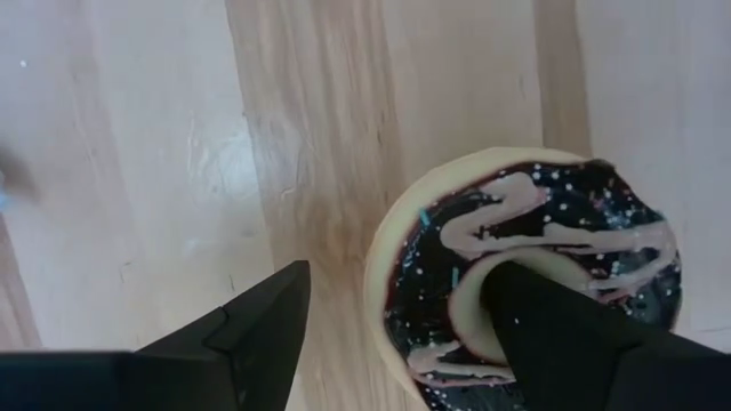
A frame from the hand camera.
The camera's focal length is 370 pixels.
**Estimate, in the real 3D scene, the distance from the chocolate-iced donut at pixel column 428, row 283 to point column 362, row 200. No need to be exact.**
4 cm

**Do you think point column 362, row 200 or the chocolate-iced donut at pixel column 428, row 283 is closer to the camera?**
The chocolate-iced donut at pixel column 428, row 283

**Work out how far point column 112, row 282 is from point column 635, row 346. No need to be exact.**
15 cm

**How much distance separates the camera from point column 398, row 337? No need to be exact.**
9 cm

